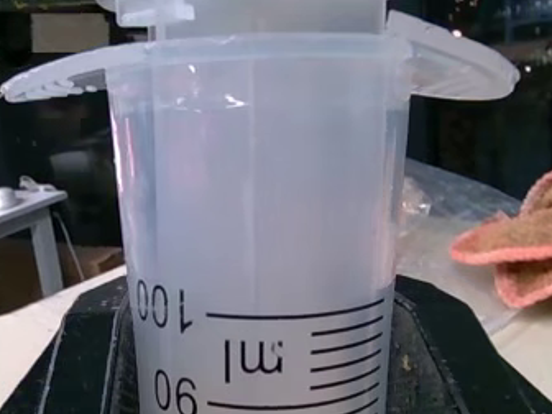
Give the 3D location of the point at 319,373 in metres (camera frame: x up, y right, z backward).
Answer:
(-0.018, 0.005, -0.071)

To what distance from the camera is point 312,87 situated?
0.221ft

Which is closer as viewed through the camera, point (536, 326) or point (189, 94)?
point (189, 94)

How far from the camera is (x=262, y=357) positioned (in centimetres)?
6.9

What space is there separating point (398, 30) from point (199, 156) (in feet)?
0.09

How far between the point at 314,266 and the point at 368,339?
0.041 ft

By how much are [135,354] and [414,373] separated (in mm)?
33

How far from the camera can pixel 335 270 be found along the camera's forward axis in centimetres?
7.1

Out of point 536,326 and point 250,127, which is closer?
point 250,127

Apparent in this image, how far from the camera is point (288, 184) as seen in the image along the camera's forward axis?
2.67 inches

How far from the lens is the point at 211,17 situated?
70mm

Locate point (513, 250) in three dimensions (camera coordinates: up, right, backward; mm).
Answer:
(-36, 184, -546)

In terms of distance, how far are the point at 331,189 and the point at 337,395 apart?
0.02 m

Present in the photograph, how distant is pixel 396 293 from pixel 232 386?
0.089ft

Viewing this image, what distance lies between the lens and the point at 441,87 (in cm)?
8.9

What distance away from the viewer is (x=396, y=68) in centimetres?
7.4

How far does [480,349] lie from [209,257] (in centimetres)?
3.2

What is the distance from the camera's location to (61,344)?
73 millimetres

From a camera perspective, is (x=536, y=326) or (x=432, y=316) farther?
(x=536, y=326)

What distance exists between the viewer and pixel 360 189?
7.2 cm

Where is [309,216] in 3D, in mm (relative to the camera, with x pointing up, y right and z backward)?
(-1, 3, -69)
